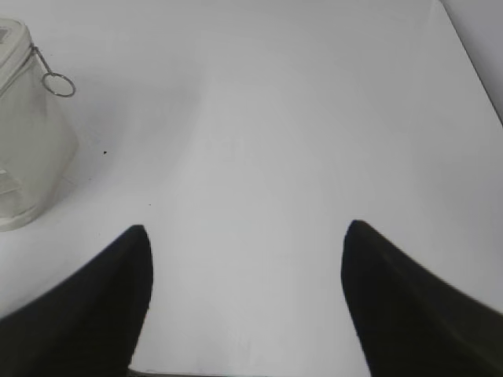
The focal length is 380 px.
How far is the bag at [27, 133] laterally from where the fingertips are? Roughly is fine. 0.18 m to the left
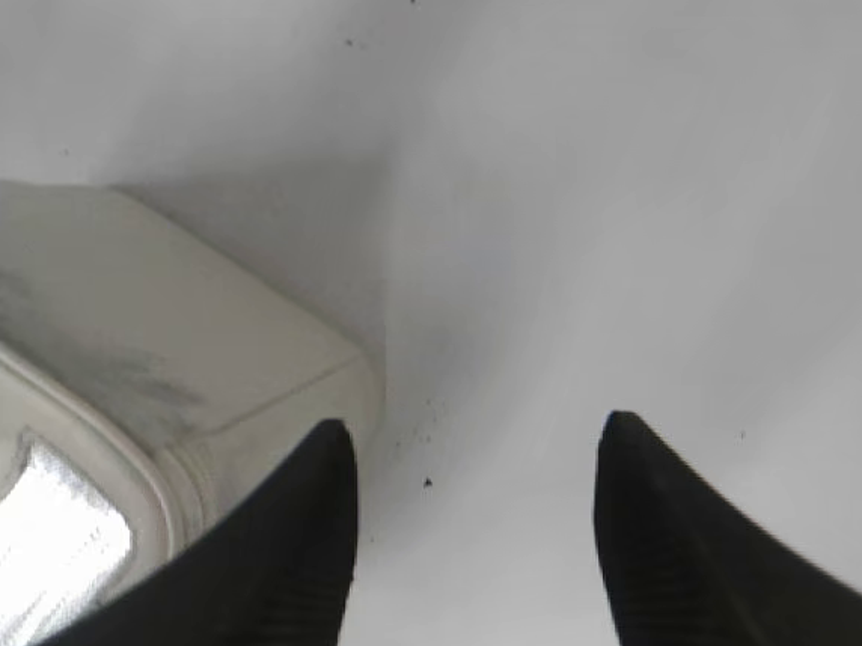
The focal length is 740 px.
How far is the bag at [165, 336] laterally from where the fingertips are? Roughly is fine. 0.09 m to the left
